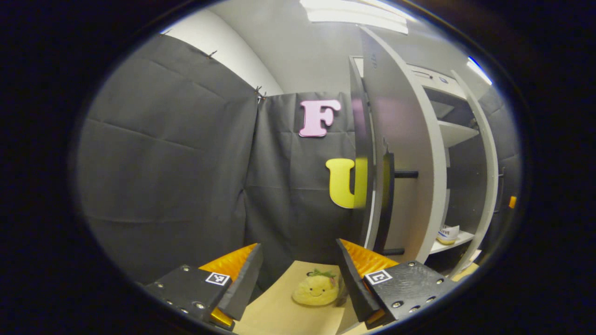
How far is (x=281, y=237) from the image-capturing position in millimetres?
957

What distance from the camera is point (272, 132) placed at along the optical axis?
1.13m

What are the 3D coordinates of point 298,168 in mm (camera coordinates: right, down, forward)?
(8, -3, 1015)

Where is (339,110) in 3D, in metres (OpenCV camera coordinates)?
(0.339, -0.528, 1.067)

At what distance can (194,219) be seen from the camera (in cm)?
62.3

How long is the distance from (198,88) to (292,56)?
8.494ft

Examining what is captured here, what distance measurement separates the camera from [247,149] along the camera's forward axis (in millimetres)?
1087

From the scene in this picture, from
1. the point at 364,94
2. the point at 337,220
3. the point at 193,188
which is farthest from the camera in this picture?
the point at 337,220

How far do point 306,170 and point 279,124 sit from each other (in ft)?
1.58

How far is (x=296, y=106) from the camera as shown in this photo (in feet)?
3.78

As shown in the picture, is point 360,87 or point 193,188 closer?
point 360,87

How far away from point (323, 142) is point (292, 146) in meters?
0.23

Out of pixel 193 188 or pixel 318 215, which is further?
pixel 318 215

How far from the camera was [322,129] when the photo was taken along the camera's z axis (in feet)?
3.48

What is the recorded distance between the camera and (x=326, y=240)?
889 millimetres

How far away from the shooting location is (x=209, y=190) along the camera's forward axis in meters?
0.75

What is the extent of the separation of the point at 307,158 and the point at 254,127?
543 mm
